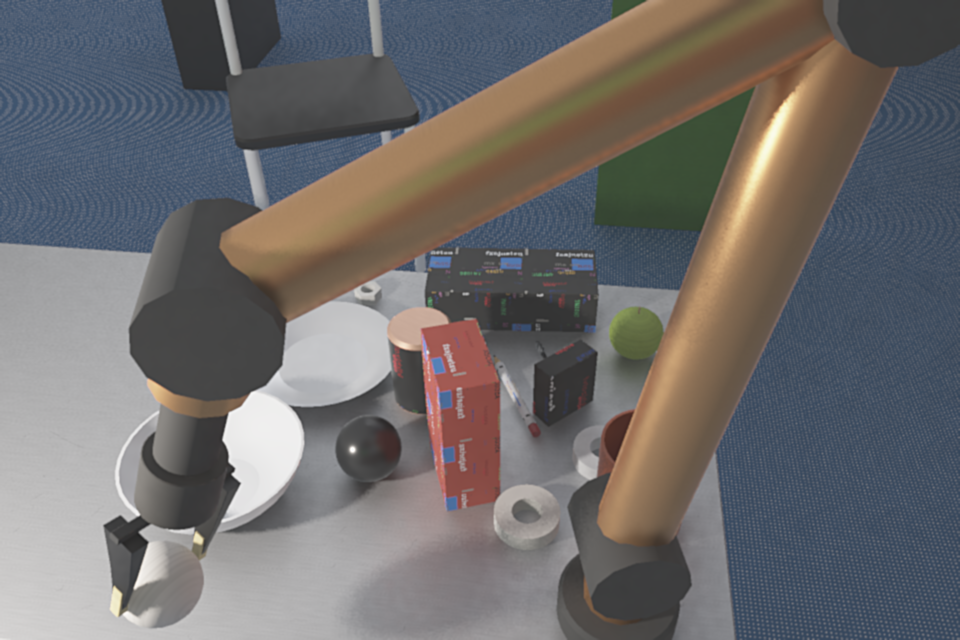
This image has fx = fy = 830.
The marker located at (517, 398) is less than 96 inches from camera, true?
yes

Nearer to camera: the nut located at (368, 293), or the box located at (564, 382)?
The box is in front.

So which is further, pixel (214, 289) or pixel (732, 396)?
Pixel (732, 396) is further away.

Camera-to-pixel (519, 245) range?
Pixel (519, 245) sits about 92.8 inches away.

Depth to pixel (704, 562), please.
32.3 inches from the camera.

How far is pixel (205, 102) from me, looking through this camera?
122.7 inches.

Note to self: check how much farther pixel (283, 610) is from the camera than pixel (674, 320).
Around 9.1 inches deeper.

